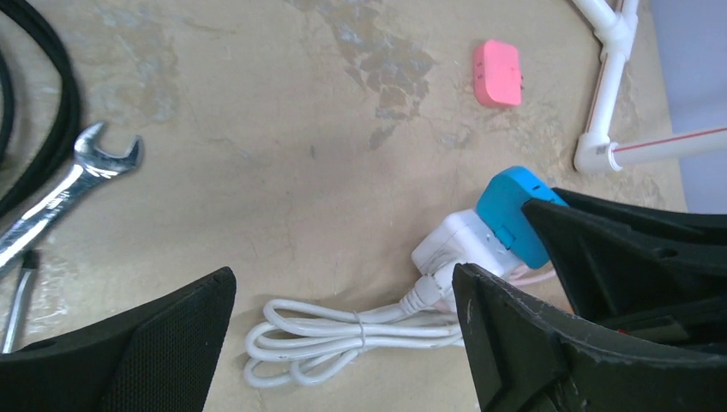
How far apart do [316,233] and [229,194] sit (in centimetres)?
7.1

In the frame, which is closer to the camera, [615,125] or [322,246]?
[322,246]

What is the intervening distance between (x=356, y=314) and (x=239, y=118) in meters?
0.17

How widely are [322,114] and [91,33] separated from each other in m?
0.15

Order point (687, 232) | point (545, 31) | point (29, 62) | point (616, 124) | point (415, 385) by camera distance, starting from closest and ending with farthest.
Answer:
point (687, 232) < point (29, 62) < point (415, 385) < point (545, 31) < point (616, 124)

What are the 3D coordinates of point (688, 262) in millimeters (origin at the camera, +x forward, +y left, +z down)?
(161, -141, 23)

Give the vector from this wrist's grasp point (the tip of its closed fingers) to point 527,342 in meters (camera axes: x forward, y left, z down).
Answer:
(-0.053, -0.049, 0.010)

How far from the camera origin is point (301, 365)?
0.879 feet

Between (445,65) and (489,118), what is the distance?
7.4 cm

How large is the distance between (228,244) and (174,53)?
133 mm

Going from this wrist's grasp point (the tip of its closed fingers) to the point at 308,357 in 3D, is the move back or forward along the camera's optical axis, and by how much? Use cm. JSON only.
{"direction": "forward", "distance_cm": 11.2}

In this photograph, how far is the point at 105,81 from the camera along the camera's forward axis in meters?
0.23

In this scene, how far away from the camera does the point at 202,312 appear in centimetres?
11.7

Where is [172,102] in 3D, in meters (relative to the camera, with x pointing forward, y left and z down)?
(0.244, 0.131, -0.071)

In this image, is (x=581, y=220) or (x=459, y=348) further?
(x=459, y=348)

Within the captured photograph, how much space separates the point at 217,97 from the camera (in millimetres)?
258

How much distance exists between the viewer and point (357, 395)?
298 millimetres

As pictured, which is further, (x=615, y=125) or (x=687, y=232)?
(x=615, y=125)

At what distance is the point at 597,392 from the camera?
6.7 centimetres

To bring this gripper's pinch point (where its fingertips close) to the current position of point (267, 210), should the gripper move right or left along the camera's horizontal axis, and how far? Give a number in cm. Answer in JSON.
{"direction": "left", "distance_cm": 6.7}

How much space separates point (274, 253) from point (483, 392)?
0.18 meters

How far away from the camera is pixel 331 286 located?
0.958 feet

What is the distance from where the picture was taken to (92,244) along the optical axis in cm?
21.8

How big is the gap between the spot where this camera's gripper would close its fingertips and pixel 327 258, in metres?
0.15

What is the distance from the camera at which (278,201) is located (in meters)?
0.28

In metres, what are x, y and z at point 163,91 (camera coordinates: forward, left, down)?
(0.241, 0.136, -0.078)

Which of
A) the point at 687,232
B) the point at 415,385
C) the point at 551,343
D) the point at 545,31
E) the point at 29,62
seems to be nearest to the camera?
the point at 551,343
